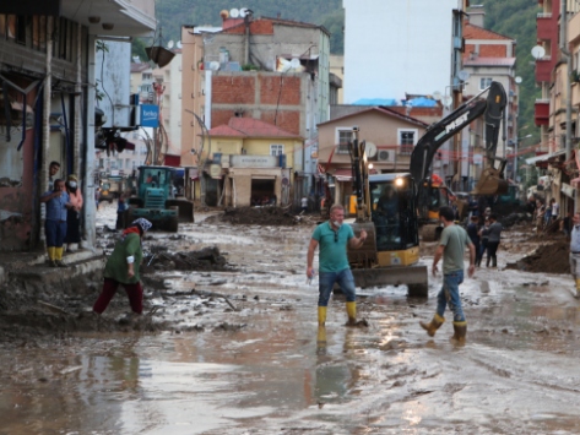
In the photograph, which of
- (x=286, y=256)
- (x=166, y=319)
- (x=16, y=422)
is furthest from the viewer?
(x=286, y=256)

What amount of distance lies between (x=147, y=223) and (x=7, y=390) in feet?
17.6

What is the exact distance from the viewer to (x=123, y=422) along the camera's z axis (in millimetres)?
8806

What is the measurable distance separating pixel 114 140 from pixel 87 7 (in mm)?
13396

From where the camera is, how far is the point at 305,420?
8946 millimetres

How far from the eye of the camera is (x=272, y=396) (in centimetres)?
999

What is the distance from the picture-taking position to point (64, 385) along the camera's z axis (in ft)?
33.8

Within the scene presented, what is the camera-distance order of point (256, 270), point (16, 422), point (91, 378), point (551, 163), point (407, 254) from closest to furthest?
1. point (16, 422)
2. point (91, 378)
3. point (407, 254)
4. point (256, 270)
5. point (551, 163)

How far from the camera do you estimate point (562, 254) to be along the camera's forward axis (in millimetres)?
29869

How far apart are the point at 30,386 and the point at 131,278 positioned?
4.58 m

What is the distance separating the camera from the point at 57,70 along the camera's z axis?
66.7 ft

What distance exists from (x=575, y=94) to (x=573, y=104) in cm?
144

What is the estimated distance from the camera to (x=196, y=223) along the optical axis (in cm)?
5788

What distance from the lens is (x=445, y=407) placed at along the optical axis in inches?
379

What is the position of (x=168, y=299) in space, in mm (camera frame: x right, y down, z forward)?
(-1895, 1283, 18424)

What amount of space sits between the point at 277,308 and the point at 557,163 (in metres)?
34.3

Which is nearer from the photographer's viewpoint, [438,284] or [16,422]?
[16,422]

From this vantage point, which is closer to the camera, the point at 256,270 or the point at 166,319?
the point at 166,319

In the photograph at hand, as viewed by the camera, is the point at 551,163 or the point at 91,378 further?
the point at 551,163

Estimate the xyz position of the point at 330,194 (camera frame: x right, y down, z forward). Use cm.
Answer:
(258, -148, 7483)

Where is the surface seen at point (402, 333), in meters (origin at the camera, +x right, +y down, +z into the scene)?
(1.45, 1.50, 15.08)

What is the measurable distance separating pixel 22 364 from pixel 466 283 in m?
14.6

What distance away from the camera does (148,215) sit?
1808 inches
